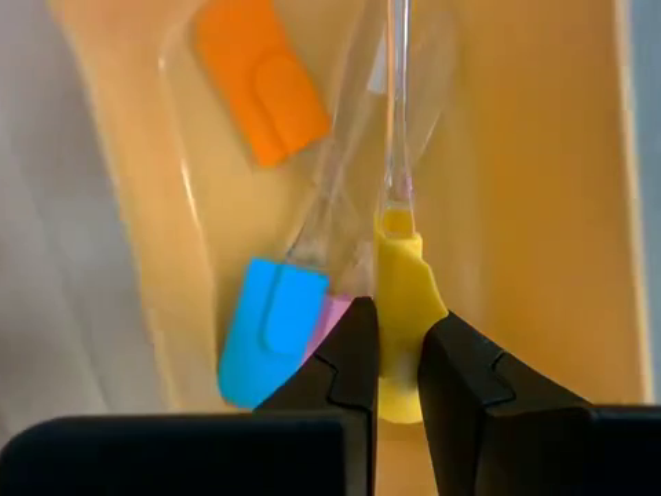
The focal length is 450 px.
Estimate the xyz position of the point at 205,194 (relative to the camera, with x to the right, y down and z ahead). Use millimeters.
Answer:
(-48, -21, 179)

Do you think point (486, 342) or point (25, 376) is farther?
point (25, 376)

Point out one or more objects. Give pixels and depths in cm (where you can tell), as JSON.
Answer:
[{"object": "clear handle", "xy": [395, 112]}, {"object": "yellow-headed spatula", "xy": [398, 310], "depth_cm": 8.9}]

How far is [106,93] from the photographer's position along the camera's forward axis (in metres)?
0.170

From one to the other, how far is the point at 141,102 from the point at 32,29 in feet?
0.140

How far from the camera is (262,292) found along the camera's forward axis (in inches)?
6.84

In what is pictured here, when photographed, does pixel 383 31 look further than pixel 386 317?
Yes

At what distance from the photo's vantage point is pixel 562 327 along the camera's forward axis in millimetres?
153

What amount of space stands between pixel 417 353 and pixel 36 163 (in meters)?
0.157

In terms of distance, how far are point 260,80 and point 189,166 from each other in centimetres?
4.3

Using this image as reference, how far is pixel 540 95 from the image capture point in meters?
0.143

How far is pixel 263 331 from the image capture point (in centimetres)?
17.3

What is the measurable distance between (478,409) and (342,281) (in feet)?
0.416

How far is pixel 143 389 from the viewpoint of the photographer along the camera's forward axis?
0.610ft

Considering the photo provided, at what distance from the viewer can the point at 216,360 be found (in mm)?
187

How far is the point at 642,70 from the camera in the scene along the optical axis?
208 millimetres

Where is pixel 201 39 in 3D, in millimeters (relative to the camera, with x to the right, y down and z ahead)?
(-48, -78, 170)

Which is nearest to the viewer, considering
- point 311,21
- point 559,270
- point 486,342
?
point 486,342
